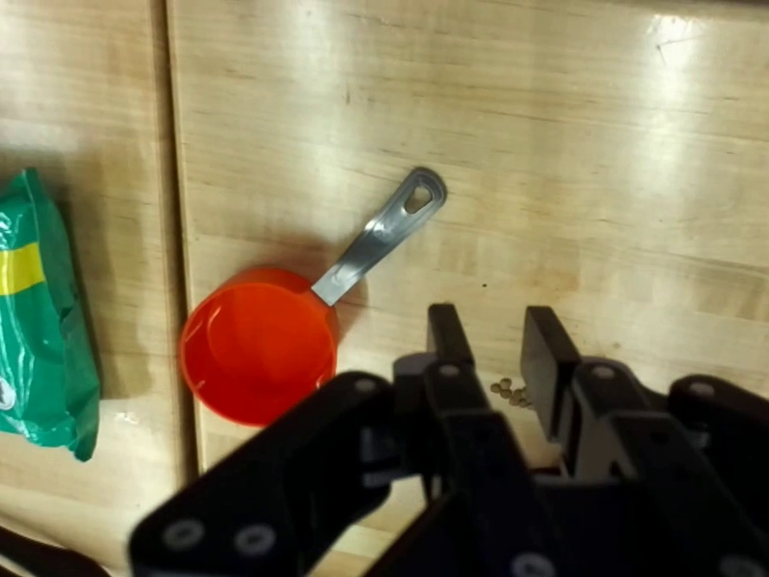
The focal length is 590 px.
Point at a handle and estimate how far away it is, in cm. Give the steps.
Position in the image: (392, 223)
Endpoints: (322, 299), (438, 176)
Size in pixels = √((438 - 322)² + (299 - 176)²) = 169 px
Real size ≈ 7.6 cm
Distance from the camera = focal length · real size / size in pixels = 590 · 7.6 / 169 = 26.5 cm
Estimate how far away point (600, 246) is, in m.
0.266
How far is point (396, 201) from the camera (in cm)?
26.3
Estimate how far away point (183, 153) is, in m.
0.281
